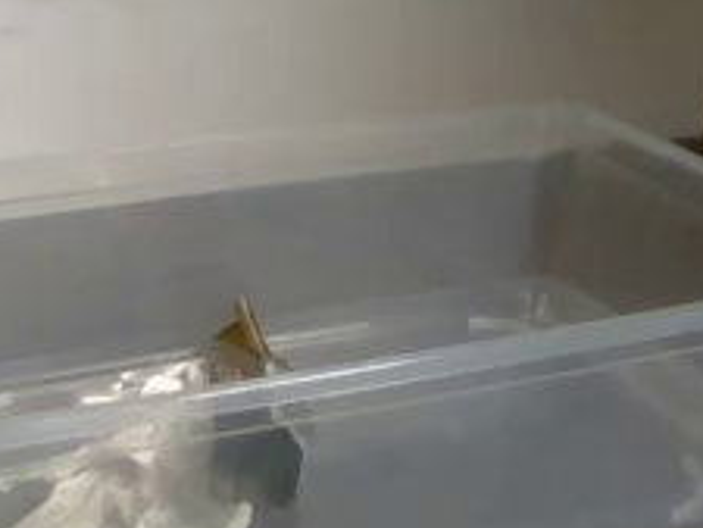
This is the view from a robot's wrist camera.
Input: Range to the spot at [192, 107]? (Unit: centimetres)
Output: 63.6 centimetres.
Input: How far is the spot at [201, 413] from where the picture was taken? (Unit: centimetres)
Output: 25.8 centimetres.
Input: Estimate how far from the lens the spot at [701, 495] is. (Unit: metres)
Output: 0.387 metres.
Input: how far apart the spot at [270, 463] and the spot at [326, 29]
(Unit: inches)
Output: 16.3 inches.
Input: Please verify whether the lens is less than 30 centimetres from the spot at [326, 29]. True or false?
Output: False.
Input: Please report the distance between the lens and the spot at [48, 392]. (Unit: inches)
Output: 17.2 inches.
